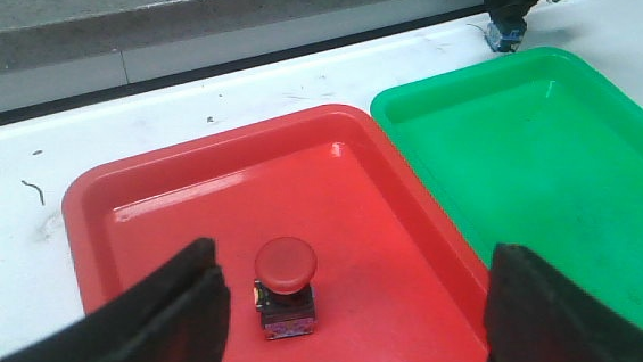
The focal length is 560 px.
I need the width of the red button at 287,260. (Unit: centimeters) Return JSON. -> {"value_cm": 3.6}
